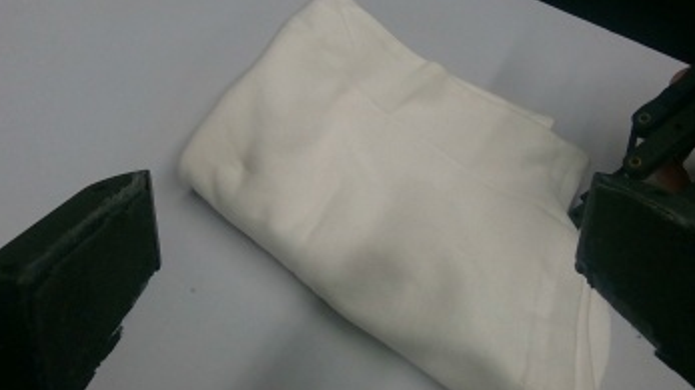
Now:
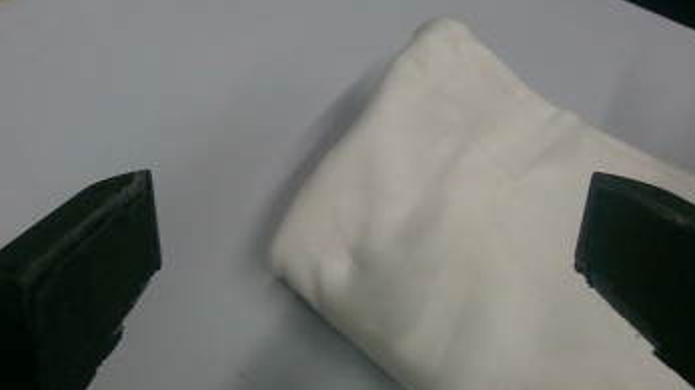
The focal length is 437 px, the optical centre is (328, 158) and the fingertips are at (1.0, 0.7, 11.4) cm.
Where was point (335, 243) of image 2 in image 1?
[230, 154]
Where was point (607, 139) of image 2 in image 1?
[467, 85]
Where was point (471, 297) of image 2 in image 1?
[339, 193]
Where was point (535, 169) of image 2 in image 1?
[405, 105]
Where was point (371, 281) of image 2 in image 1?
[257, 180]
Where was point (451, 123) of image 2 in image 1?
[333, 68]
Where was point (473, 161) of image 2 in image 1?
[351, 97]
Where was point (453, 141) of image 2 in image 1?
[334, 81]
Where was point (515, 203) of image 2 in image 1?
[386, 130]
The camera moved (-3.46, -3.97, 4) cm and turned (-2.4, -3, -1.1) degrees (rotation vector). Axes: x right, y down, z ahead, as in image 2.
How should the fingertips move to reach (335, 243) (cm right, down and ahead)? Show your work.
In image 1: (230, 154)
Lens distortion: small
Corrected for the turn = (230, 154) rotated by (2.4, 3, 1.1) degrees = (254, 134)
Shift in y = 134 - 243 = -109 px
Pixels from centre = 134 - 158 = -24 px
Depth = (focal length * move down - pixels from centre * move ahead) / shift = (437 * (-3.97) - (-24) * 4) / (-109) = (-1734.89 - (-96)) / (-109) = -1638.89 / (-109) = 15.0 cm
Right of the camera = (x - centre x) * depth / focal length = (335 - 328) * 15.0 / 437 = 0.2 cm
Down from the camera = (y - centre y) * depth / focal length = (243 - 158) * 15.0 / 437 = 2.9 cm
From the fingertips = (right, down, depth) - fingertips = (0.2, 2.9, 15.0) - (1.0, 0.7, 11.4) = (-0.8, 2.2, 3.6) cm
Between the fingers? no
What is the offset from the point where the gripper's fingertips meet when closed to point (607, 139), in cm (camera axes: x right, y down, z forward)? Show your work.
In image 1: (467, 85)
Lens distortion: small
Corrected for the turn = (467, 85) rotated by (2.4, 3, 1.1) degrees = (495, 67)
Shift in x = 495 - 607 = -112 px
Pixels from centre = 495 - 328 = 167 px
Depth = (focal length * move right - pixels from centre * move ahead) / shift = (437 * (-3.46) - 167 * 4) / (-112) = (-1512.02 - 668) / (-112) = -2180.02 / (-112) = 19.5 cm
Right of the camera ~ 12.6 cm
Down from the camera ~ -0.9 cm
From the fingertips = (right, down, depth) - fingertips = (12.6, -0.9, 19.5) - (1.0, 0.7, 11.4) = (11.6, -1.6, 8.1) cm
Between the fingers? no
